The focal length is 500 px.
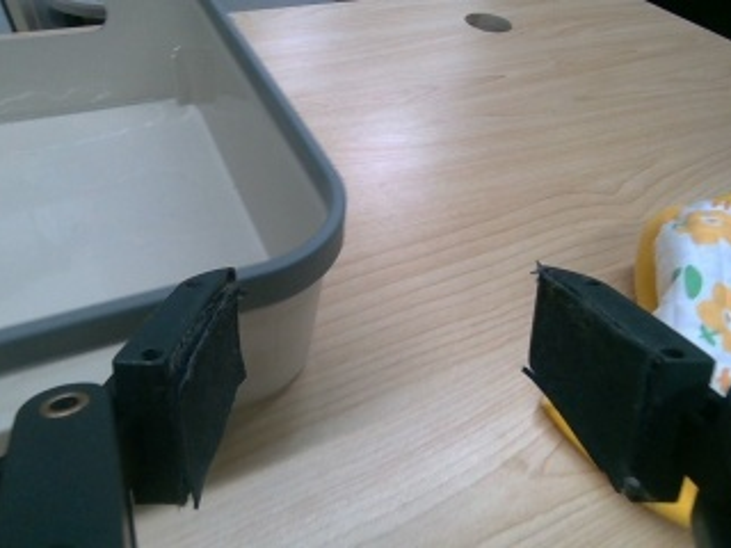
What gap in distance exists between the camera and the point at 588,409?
8.4 centimetres

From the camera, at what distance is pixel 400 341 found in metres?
0.236

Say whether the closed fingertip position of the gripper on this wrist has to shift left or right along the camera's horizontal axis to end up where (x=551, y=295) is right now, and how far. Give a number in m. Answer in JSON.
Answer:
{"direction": "right", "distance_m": 0.032}

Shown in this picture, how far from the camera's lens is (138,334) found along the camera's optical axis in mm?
73

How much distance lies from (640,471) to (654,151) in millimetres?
373

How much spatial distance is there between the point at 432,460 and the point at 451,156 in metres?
0.216

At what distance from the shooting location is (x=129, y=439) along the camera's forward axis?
0.222 feet

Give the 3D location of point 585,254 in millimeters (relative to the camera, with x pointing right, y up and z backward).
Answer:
(127, 11, -293)

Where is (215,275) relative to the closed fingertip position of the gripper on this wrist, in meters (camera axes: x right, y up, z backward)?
(-0.032, 0.007, 0.020)

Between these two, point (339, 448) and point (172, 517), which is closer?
point (172, 517)

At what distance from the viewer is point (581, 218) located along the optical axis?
31.6cm

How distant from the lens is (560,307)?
91mm

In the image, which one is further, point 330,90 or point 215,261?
point 330,90

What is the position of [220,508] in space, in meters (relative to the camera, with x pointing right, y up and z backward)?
(-0.053, -0.085, -0.176)

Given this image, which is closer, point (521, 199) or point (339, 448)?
point (339, 448)

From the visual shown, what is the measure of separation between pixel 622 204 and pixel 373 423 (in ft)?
0.760

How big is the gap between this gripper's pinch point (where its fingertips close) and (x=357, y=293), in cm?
13.9

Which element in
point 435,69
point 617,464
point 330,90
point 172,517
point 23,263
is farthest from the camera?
point 435,69

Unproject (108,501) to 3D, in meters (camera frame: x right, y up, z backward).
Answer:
(-0.026, -0.023, -0.049)

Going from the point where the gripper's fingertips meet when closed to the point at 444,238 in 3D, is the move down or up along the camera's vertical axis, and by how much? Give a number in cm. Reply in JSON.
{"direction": "up", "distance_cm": 2.8}

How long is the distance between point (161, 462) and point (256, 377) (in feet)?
0.393

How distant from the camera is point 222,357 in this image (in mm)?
87

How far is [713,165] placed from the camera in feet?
1.238

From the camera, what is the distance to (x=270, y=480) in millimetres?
185

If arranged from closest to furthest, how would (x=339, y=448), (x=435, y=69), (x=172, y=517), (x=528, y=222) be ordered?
(x=172, y=517)
(x=339, y=448)
(x=528, y=222)
(x=435, y=69)

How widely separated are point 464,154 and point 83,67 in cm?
26.3

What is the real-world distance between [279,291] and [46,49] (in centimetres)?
28.1
